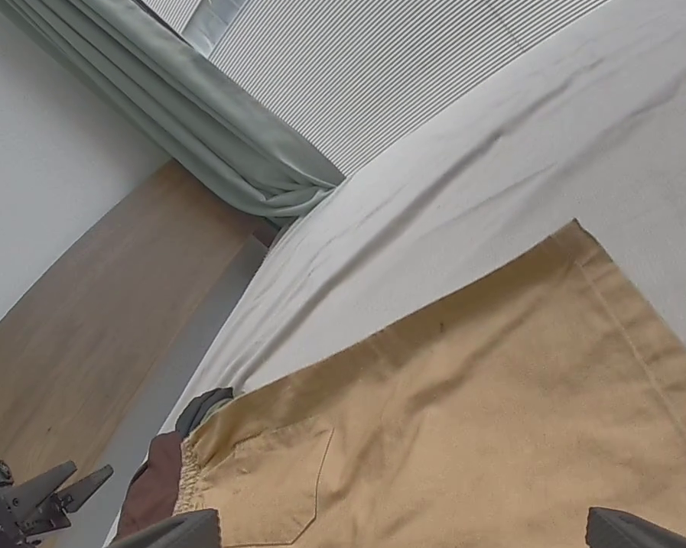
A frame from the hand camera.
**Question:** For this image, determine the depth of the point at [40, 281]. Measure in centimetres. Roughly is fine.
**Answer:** approximately 92 centimetres

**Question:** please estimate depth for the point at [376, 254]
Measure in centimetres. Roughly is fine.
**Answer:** approximately 57 centimetres

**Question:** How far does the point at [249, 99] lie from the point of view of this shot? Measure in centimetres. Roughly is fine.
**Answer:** approximately 124 centimetres

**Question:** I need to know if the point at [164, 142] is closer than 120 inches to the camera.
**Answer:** yes

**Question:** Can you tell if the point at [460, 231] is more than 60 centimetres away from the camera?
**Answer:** no

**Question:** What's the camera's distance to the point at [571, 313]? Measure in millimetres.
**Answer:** approximately 224 millimetres

